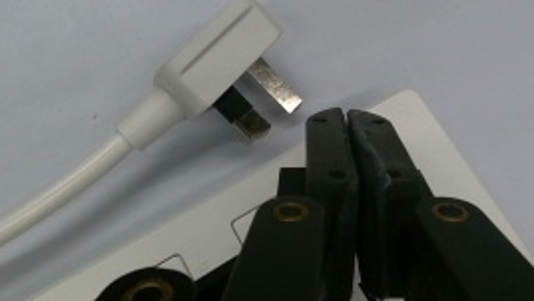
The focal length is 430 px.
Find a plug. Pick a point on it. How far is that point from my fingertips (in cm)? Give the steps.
Where the fingertips would meet: pixel (353, 151), depth: about 11.2 cm
Plug: pixel (196, 78), depth: about 11.3 cm
Ahead = object depth - fingertip depth = 11.3 - 11.2 = 0.1 cm
Right of the fingertips: about -4.1 cm
Down from the fingertips: about -1.9 cm
Total distance = sqrt(ahead^2 + right^2 + down^2) = sqrt(0.1^2 + (-4.1)^2 + (-1.9)^2) = 4.5 cm
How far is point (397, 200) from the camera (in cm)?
7.9
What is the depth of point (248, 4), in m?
0.117
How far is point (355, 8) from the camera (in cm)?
15.9
